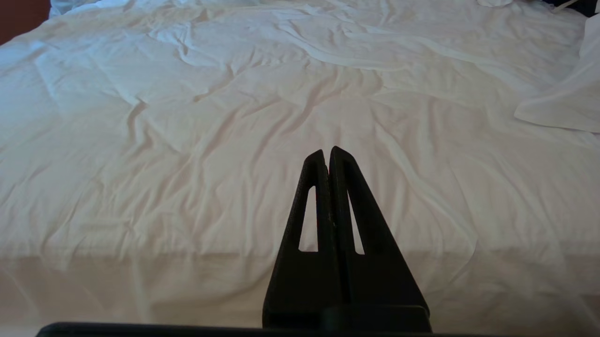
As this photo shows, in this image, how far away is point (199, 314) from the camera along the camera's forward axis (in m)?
0.412

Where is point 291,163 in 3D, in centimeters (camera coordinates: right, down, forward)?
(-1.1, -1.2, 41.6)

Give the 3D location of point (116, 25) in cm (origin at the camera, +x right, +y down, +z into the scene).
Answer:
(-52.6, -42.1, 86.2)

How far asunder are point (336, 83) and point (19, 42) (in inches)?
33.30

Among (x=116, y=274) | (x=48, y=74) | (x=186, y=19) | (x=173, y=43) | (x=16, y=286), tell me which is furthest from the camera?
(x=186, y=19)

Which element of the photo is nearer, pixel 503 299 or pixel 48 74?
pixel 503 299

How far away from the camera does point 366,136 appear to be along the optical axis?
1.499 feet

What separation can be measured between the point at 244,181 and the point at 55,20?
38.03 inches

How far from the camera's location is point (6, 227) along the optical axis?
38.1cm

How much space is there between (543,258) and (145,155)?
1.752ft

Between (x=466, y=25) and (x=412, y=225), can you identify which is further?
(x=466, y=25)

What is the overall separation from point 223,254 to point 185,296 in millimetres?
88

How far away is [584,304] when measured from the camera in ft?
1.181

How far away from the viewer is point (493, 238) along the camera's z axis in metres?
0.347

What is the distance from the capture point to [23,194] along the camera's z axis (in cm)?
40.4

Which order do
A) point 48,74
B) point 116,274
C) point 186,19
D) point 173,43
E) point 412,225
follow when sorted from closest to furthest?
point 412,225, point 116,274, point 48,74, point 173,43, point 186,19

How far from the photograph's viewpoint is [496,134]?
1.491 feet

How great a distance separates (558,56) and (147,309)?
35.94 inches

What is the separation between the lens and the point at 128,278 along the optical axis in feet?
1.267

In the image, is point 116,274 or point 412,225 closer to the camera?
point 412,225

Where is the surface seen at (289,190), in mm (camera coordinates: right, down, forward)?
(-12, 23, 387)

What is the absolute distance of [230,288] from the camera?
1.243 feet

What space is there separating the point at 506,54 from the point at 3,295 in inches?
39.39
